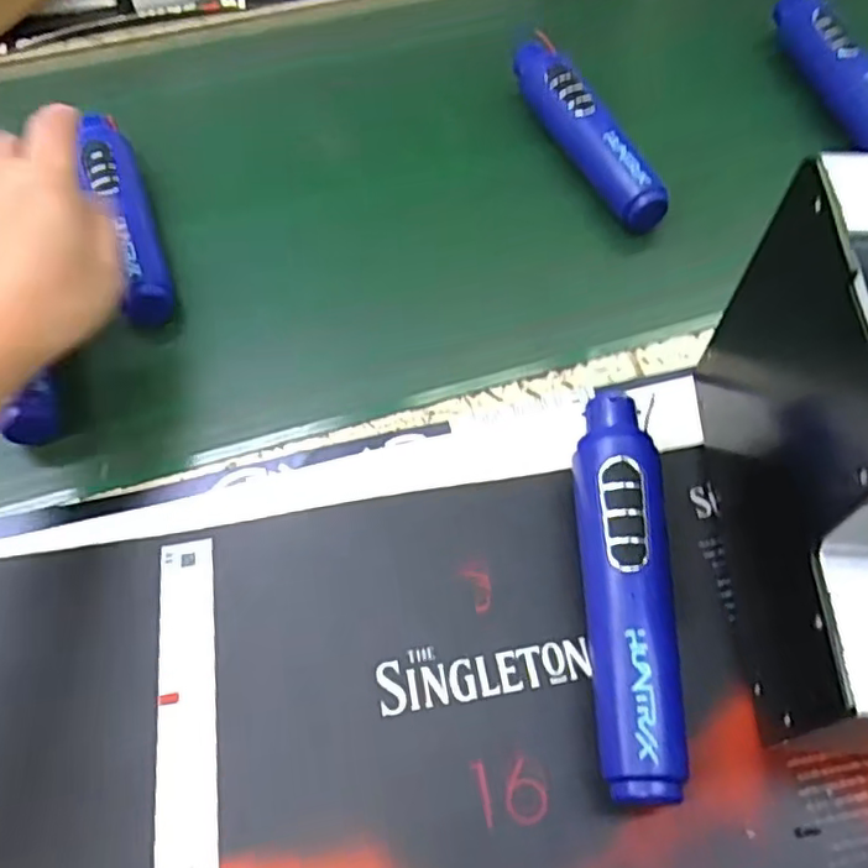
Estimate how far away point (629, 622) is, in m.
0.30
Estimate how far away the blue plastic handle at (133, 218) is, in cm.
45.5
